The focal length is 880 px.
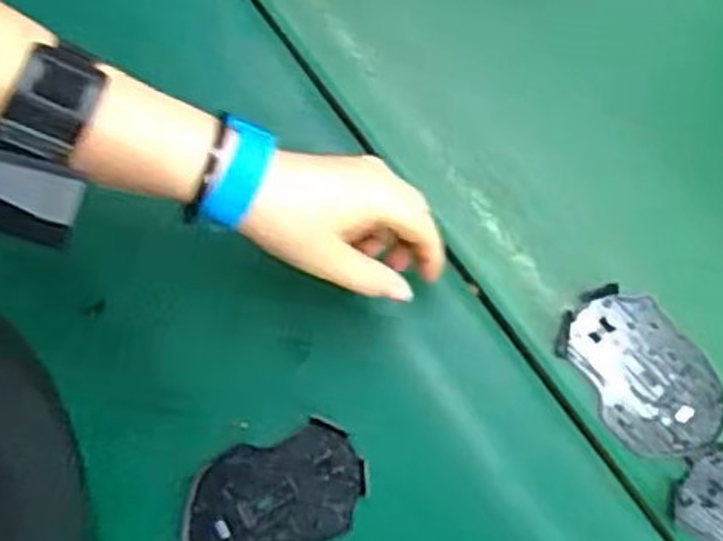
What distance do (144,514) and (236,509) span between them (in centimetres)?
5.6

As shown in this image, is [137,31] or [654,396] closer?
[654,396]

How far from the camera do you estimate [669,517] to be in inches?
21.23

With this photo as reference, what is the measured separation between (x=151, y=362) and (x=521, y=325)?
23.5cm

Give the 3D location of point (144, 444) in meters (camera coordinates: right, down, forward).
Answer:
(-0.131, 0.105, 0.572)

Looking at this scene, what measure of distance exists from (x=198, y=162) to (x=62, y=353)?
0.198 meters

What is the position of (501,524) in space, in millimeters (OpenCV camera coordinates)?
(88, 157, 559)

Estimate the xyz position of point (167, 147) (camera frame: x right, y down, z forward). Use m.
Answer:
(-0.096, -0.062, 0.447)

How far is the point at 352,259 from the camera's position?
0.477 metres

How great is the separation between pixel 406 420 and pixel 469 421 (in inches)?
1.58

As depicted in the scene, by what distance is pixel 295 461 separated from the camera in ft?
1.831

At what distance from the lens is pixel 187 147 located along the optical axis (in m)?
0.450

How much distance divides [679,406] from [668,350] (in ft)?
0.113

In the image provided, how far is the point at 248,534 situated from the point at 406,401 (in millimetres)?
121

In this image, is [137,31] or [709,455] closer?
[709,455]

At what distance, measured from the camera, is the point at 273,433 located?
22.29 inches

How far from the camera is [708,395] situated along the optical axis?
0.538 m

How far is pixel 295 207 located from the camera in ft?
1.506

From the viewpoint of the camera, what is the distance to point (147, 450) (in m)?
0.571

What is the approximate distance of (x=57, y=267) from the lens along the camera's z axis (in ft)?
1.930
